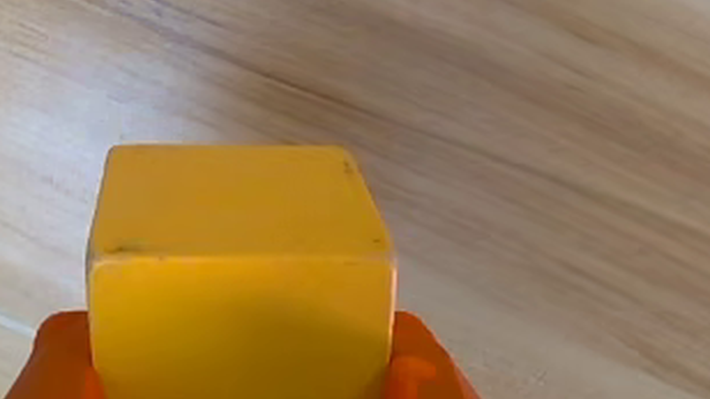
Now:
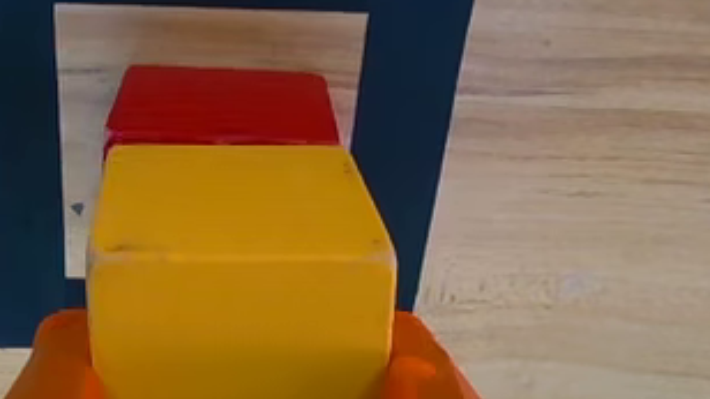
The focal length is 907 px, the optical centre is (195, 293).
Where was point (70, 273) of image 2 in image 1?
out of view
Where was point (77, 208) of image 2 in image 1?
out of view
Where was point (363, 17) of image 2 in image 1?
out of view
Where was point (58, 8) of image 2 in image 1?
out of view
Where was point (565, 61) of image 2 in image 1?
out of view
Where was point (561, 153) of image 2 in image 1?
out of view
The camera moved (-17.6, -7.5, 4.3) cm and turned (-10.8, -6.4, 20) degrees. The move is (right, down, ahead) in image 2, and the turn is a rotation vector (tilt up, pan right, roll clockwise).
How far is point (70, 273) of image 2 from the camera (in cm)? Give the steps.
Match in image 1: out of view, so can't triangulate
Estimated depth ≈ 21.0 cm
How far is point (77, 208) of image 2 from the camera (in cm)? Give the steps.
Match in image 1: out of view, so can't triangulate
Estimated depth ≈ 20.2 cm
